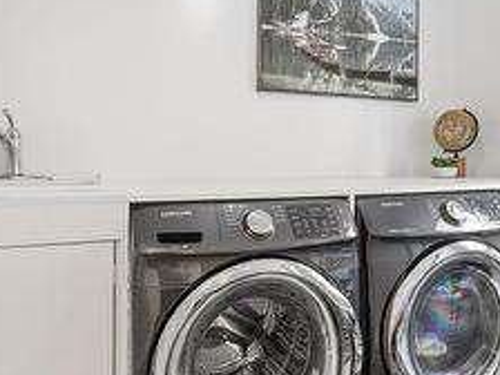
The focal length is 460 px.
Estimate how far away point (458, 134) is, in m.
2.463
